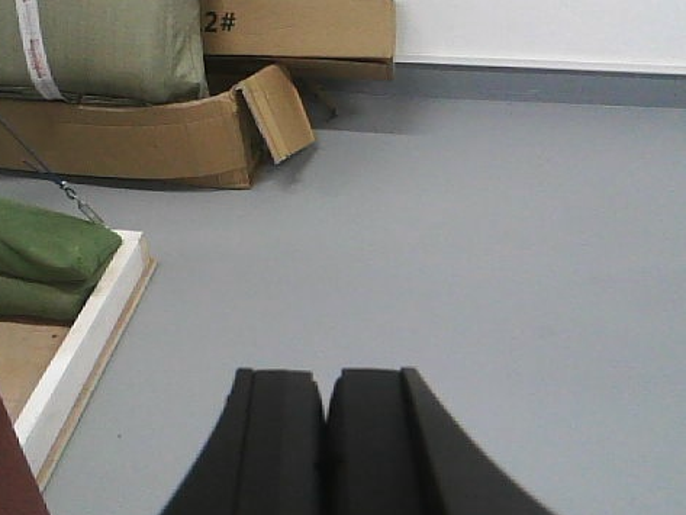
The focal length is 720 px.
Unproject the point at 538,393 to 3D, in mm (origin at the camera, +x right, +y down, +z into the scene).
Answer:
(345, 241, 1295)

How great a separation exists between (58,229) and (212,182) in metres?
0.493

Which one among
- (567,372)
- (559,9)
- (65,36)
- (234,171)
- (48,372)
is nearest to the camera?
(48,372)

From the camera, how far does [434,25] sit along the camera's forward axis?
81.18 inches

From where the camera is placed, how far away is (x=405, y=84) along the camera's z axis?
2181 mm

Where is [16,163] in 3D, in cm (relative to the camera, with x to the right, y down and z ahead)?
(-83.5, -24.2, 182.4)

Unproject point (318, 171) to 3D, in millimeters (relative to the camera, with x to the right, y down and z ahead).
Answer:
(-65, -224, 1871)

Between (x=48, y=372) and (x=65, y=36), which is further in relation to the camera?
(x=65, y=36)

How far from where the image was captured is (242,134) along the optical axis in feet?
5.649

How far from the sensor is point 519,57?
2.099m

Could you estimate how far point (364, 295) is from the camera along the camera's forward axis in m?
1.496

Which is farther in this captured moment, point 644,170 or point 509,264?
point 644,170

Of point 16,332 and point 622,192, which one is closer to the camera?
point 16,332

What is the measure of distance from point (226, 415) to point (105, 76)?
1.600 meters

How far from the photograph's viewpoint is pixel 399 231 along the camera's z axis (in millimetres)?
1670

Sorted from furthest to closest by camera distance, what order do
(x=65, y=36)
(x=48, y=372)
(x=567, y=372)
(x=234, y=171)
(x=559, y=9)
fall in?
(x=559, y=9) → (x=234, y=171) → (x=65, y=36) → (x=567, y=372) → (x=48, y=372)

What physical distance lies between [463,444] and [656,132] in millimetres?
2137

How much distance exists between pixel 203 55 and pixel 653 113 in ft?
4.244

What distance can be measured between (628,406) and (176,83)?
1.132 meters

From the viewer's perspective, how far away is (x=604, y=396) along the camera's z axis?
1290mm

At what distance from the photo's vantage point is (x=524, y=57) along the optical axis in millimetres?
2098

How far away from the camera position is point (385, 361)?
4.248ft

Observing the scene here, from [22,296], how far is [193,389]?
1.246 feet
